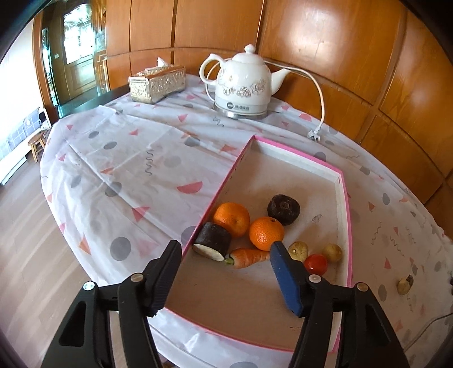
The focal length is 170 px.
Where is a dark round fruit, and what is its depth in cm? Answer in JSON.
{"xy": [283, 207], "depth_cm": 21.0}
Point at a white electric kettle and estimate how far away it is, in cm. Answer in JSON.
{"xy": [244, 83], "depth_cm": 33.8}
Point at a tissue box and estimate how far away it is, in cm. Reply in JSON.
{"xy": [153, 83], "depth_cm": 39.8}
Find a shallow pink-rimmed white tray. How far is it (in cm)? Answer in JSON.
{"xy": [241, 306], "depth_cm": 15.4}
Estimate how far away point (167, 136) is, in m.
0.325
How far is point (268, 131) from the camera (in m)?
0.356
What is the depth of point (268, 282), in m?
0.172
